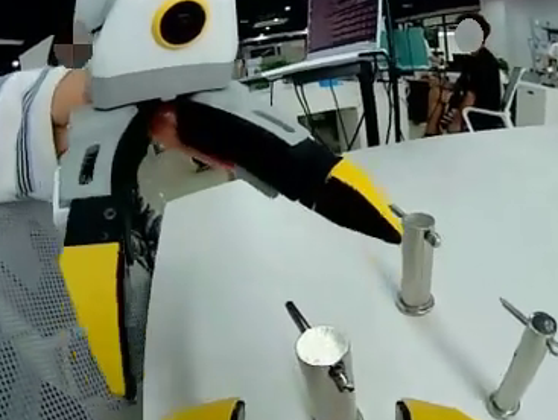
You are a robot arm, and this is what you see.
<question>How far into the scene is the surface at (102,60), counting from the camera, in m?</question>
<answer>Depth: 0.114 meters.</answer>
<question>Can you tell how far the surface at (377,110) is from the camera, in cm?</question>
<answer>About 202.3 centimeters.</answer>
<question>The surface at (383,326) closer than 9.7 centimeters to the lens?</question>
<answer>No.</answer>
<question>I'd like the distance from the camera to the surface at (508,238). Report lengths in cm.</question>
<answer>23.6 centimeters.</answer>
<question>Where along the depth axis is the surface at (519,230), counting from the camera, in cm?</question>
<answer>Somewhere near 24.3 centimeters.</answer>
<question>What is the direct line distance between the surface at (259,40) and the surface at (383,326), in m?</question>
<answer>My estimate is 6.039 meters.</answer>
